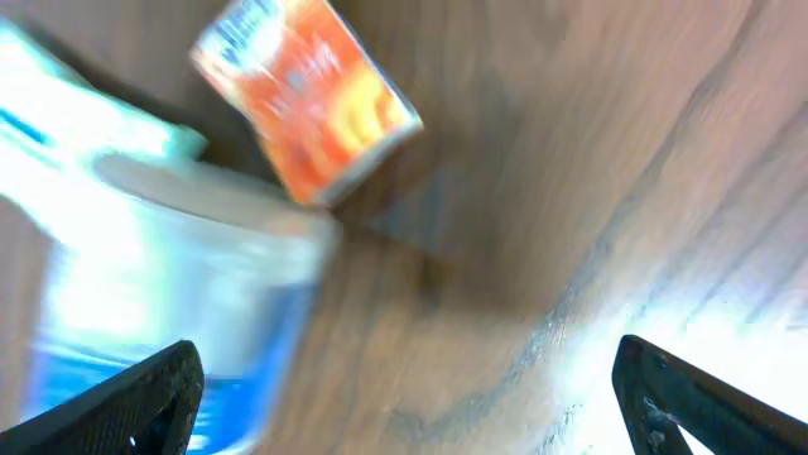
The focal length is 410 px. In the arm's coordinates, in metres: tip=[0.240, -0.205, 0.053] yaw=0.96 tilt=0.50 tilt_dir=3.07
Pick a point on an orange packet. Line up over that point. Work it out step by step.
Orange packet: at (279, 56)
Where the gripper would land: (447, 316)
Offset right in the image ≈ -0.053 m
Offset up in the image ≈ 0.093 m
Image right, in the arm's axes = (cos(yaw), sin(yaw)) = (cos(0.96), sin(0.96)) = (0.574, 0.819)
Image up, in the arm's axes = (-sin(yaw), cos(yaw)) = (-0.819, 0.574)
Move = offset right · image right + offset up · image up = -0.053 · (0.574, 0.819) + 0.093 · (-0.819, 0.574) = (-0.107, 0.010) m
Goal = tip + move = (0.240, -0.205) + (-0.107, 0.010) = (0.133, -0.195) m
Length of the move = √((-0.107)² + 0.010²) = 0.107 m
Already lined up (within 0.02 m)? 0.107 ≥ 0.02, so no
